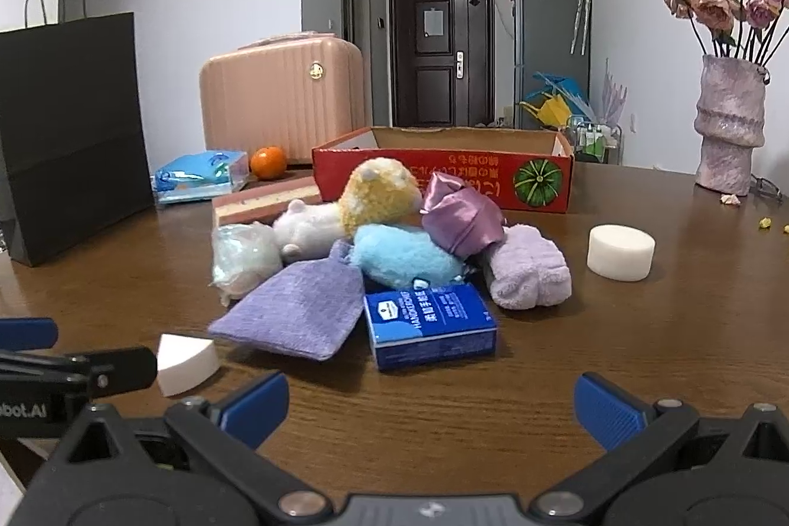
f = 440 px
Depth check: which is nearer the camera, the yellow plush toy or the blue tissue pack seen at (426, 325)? The blue tissue pack is nearer.
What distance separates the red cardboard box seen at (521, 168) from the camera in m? I'd say 0.502 m.
